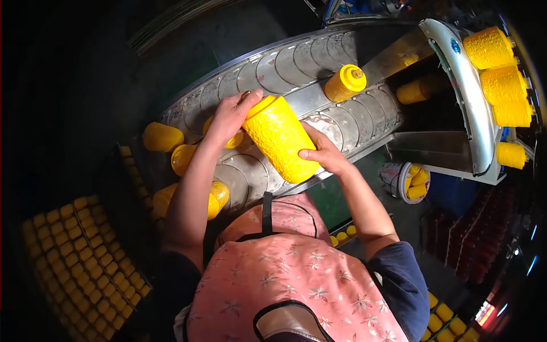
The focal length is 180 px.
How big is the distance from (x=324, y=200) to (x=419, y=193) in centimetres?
79.8

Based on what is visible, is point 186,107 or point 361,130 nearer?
point 186,107

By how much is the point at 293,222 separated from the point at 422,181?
119.9 cm

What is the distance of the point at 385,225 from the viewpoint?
313mm

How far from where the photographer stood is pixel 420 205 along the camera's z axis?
56.15 inches

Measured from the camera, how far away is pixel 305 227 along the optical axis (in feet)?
1.339

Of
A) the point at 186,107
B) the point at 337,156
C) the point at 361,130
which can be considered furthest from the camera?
the point at 361,130

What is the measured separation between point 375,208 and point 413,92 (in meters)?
0.535

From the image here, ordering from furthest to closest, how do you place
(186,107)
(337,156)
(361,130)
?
(361,130) → (186,107) → (337,156)

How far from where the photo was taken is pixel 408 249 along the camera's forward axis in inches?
8.76

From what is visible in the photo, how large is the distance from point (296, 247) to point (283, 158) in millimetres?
153

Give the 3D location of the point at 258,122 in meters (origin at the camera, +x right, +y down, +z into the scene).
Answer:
(-0.038, -0.077, 0.268)

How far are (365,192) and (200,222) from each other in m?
0.330

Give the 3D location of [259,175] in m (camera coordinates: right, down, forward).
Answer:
(-0.078, 0.012, 0.591)

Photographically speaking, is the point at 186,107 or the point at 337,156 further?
the point at 186,107

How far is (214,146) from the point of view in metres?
0.267

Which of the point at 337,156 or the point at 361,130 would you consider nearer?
the point at 337,156

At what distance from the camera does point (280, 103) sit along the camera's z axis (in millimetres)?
278

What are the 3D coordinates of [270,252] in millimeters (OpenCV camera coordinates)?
(-17, 117, 233)

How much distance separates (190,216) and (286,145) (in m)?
0.204

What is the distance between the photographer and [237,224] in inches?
16.74

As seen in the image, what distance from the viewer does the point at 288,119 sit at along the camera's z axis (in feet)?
0.939

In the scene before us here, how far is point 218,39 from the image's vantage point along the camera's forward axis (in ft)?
3.653
